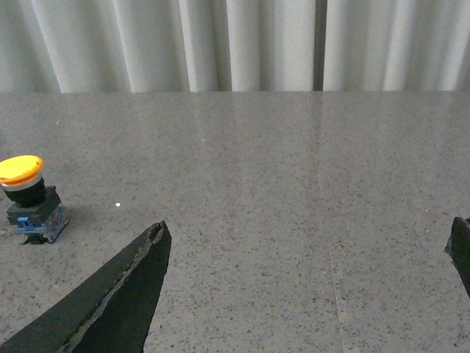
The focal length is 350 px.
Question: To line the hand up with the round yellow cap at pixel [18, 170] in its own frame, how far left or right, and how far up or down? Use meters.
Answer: 0.221 m left, then 0.087 m down.

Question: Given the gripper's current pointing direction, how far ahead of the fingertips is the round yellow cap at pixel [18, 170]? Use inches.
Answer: 6.5 in.

